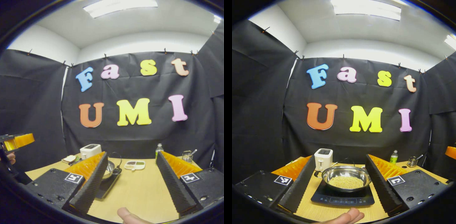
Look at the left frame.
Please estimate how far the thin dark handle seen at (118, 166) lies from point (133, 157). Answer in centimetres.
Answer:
30.7 cm
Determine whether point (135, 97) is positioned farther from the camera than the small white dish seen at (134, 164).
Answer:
Yes
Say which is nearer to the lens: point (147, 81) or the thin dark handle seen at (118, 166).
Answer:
The thin dark handle seen at (118, 166)
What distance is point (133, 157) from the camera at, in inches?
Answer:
36.7 in
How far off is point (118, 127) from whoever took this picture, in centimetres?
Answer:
104.8 cm
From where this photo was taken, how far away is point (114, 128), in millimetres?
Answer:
1059 mm
